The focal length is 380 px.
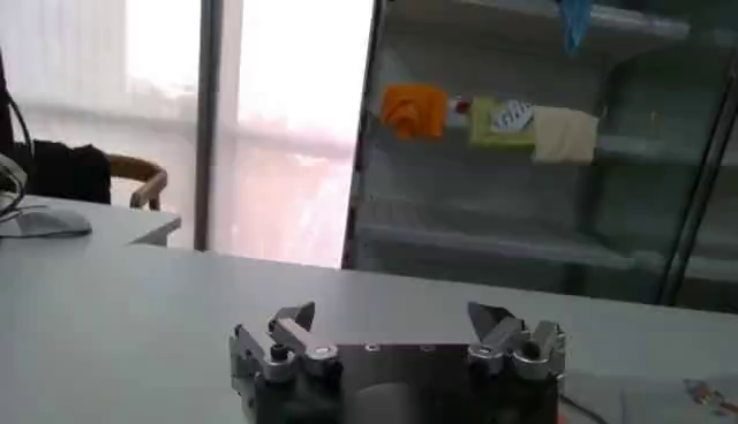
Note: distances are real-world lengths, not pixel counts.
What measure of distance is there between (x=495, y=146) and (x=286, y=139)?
37.08 inches

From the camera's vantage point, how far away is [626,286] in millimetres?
1279

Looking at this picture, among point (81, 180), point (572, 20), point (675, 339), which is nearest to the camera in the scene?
point (675, 339)

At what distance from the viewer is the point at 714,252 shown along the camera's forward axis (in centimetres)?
158.5

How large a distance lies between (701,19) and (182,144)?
1945 millimetres

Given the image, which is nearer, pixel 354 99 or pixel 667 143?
pixel 667 143

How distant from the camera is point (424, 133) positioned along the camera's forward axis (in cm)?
109.2

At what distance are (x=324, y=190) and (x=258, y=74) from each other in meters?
0.578

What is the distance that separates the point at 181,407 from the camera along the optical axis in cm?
30.5

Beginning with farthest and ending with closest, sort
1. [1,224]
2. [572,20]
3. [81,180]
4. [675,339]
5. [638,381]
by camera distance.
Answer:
[81,180] > [572,20] > [1,224] > [675,339] > [638,381]

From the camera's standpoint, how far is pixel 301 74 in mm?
1621

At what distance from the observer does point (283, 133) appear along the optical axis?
1680 mm

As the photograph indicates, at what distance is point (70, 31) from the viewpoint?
1.633m

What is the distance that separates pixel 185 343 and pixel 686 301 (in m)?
2.002

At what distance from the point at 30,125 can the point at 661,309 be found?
7.790 ft

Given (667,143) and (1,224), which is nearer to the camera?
(1,224)

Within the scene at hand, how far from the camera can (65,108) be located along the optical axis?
5.587ft

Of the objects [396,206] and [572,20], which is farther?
[396,206]

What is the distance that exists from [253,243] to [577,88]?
1.535 meters

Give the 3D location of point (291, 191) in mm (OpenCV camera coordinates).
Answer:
(-359, -114, 1730)

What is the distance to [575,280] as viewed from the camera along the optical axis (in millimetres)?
1533

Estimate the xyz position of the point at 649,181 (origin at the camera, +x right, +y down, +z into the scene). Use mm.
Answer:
(904, -115, 1220)

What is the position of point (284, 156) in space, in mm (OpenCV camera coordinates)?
(-384, -272, 1700)
